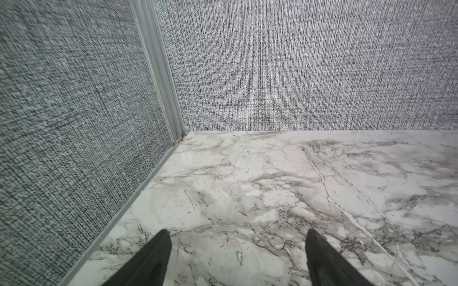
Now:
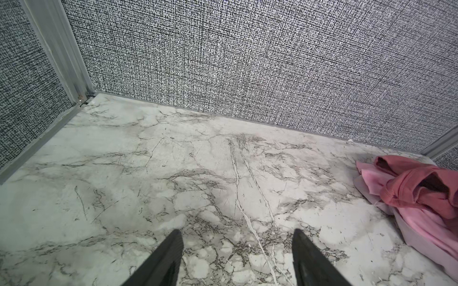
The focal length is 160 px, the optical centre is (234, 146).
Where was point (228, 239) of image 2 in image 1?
[332, 234]
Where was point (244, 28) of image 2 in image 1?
[298, 47]
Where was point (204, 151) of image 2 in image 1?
[279, 158]
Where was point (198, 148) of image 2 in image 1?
[273, 157]
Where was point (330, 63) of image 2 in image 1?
[402, 47]
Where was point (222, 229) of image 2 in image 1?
[320, 224]
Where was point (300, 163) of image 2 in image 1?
[398, 158]
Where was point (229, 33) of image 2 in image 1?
[285, 56]
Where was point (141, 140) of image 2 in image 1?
[224, 156]
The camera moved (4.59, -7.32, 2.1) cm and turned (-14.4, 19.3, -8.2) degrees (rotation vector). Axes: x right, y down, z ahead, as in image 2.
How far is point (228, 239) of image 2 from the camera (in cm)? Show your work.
In image 1: (332, 234)
Lens distortion: small, but non-square pixels can throw off triangulation
Estimated depth ≈ 25.0 cm
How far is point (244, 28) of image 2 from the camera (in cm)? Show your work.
In image 1: (298, 47)
Lens distortion: small, but non-square pixels can throw off triangulation
Estimated depth ≈ 36.0 cm
